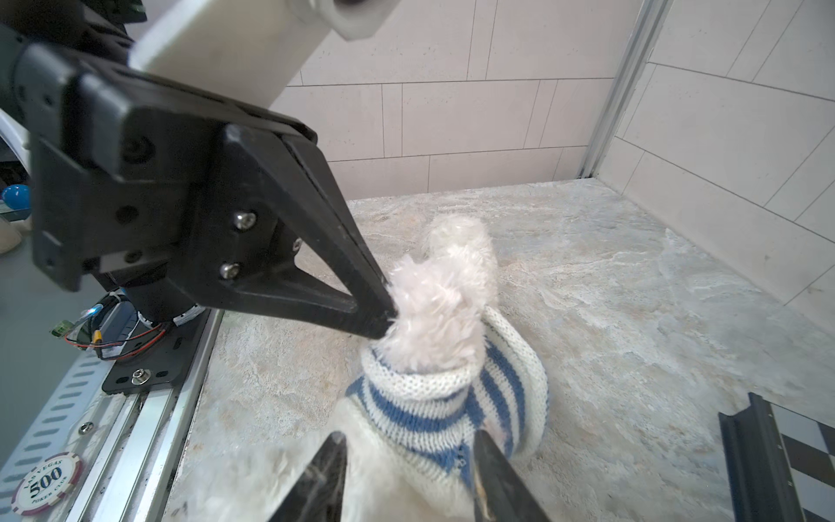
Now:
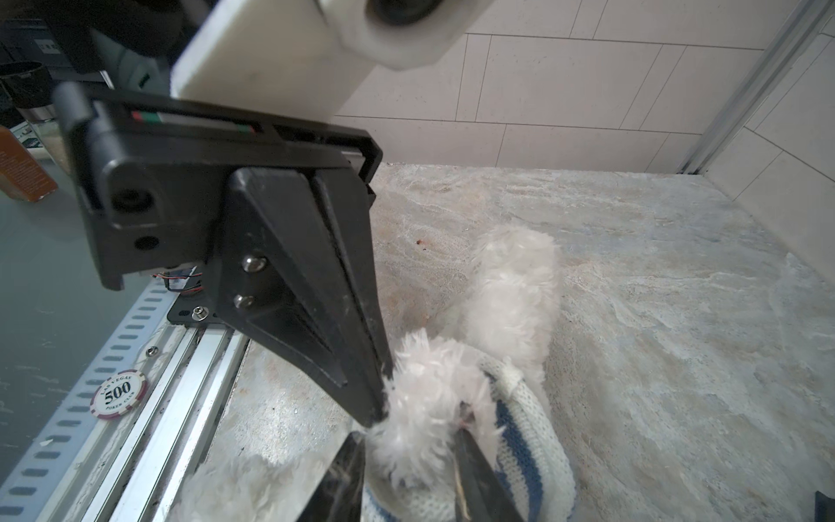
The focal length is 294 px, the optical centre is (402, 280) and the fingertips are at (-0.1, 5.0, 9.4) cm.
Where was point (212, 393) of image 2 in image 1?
[162, 457]
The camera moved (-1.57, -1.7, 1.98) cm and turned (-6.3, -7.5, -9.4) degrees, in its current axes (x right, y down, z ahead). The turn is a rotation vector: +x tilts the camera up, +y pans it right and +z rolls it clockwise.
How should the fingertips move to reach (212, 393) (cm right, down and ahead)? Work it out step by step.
In image 1: (162, 457)
Lens distortion: small, but non-square pixels can throw off triangulation
Depth by eye ≈ 26.7 cm
Right of the camera ≈ -17.2 cm
Down from the camera ≈ 9.4 cm
Offset = (right, down, depth) − fingertips = (-17.2, 9.4, 26.7) − (-0.1, 5.0, 9.4) = (-17.1, 4.4, 17.3) cm
If I closed now, would that point be between the fingertips? no
